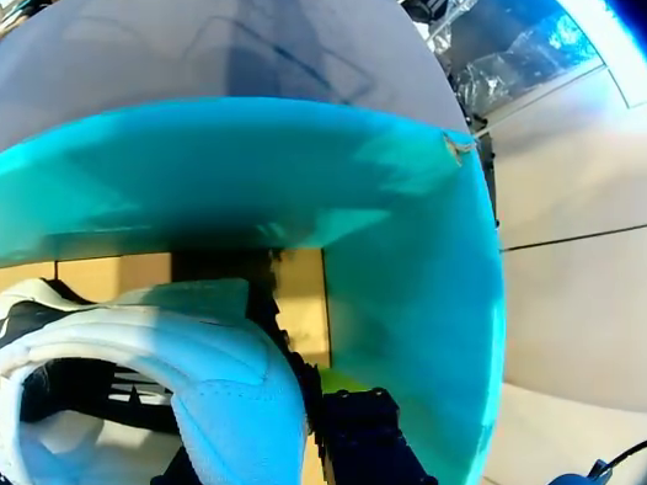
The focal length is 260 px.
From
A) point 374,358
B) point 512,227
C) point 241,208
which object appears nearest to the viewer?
point 241,208

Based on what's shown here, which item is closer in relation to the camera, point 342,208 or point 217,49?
point 342,208

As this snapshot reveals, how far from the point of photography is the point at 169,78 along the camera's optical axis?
0.587ft

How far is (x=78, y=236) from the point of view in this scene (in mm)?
87

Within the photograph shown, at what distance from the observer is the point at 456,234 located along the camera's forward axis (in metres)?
0.07

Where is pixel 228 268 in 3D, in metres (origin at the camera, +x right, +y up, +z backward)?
(-0.064, -0.017, -0.167)

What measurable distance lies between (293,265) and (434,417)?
0.439 feet

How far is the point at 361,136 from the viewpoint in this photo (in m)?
0.06

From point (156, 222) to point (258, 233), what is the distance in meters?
0.05

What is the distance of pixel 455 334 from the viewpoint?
2.84 inches

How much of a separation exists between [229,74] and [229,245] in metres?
0.17

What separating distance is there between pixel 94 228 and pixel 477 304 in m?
0.15

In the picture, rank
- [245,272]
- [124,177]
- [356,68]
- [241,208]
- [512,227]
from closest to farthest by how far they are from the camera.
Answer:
[124,177] < [241,208] < [245,272] < [356,68] < [512,227]

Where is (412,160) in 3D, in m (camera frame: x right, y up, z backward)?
(0.026, 0.023, -0.069)

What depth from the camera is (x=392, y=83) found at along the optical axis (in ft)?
0.86

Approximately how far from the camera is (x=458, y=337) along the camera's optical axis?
71mm

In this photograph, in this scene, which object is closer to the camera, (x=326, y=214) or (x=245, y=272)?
(x=326, y=214)

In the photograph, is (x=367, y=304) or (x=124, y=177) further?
(x=367, y=304)

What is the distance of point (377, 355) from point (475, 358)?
0.212 ft

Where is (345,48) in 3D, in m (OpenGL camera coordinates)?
(0.033, 0.237, -0.252)

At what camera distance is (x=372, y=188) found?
0.09 m

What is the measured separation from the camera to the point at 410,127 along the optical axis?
0.06 metres

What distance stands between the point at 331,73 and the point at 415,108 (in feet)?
0.34
